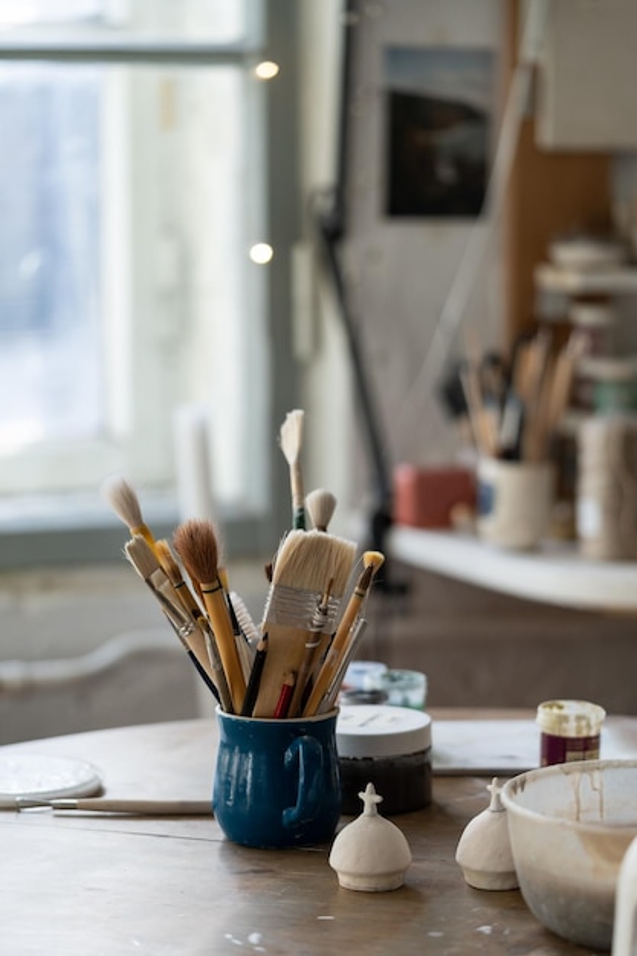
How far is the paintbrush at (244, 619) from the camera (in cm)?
182.5
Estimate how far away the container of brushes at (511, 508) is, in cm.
268.0
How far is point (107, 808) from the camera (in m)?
1.879
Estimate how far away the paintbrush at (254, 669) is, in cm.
177.0
